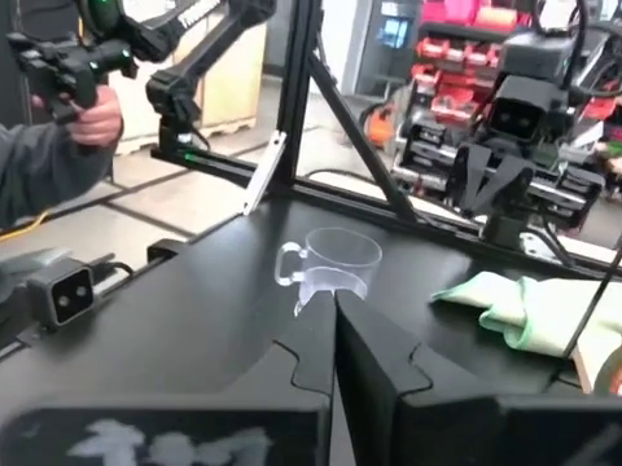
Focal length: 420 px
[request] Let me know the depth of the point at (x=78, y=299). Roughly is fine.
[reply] Approximately 0.36 m
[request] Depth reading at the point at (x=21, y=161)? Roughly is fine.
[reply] Approximately 0.67 m
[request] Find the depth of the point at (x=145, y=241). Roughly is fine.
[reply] Approximately 2.10 m
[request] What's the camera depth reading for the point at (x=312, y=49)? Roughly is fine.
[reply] Approximately 0.61 m
